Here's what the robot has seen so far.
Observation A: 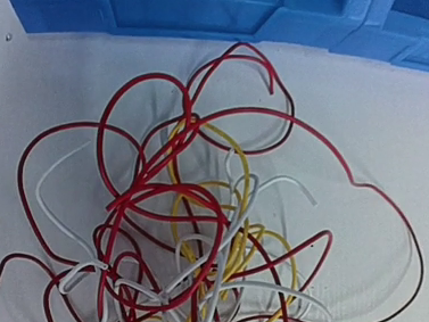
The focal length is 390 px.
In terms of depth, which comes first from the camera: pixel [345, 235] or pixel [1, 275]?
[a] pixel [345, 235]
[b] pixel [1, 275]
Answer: b
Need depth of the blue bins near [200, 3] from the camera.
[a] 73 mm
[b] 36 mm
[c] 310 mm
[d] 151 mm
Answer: d
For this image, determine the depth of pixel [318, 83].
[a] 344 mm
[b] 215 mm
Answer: b
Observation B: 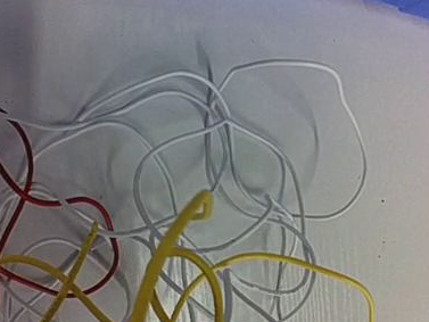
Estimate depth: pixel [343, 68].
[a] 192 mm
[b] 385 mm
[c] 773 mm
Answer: a
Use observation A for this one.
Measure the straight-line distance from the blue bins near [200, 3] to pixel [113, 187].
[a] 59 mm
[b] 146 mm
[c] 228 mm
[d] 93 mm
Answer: d
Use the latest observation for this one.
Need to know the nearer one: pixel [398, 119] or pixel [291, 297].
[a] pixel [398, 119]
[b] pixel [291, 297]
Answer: b
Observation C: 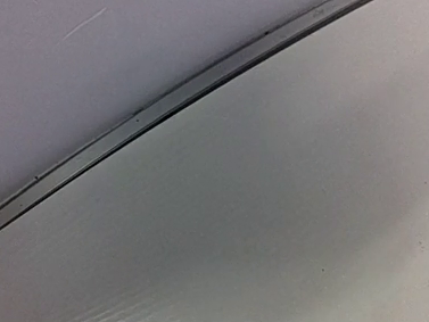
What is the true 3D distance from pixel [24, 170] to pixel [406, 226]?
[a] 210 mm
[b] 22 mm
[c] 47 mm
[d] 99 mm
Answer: a
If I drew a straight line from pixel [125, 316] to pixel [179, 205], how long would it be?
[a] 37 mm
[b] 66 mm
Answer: b
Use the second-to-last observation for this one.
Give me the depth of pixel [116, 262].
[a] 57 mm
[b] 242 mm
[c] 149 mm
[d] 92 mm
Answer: c
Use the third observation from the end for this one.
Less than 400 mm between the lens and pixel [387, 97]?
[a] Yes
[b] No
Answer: a
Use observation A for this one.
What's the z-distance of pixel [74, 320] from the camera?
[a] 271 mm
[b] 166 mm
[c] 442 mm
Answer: b
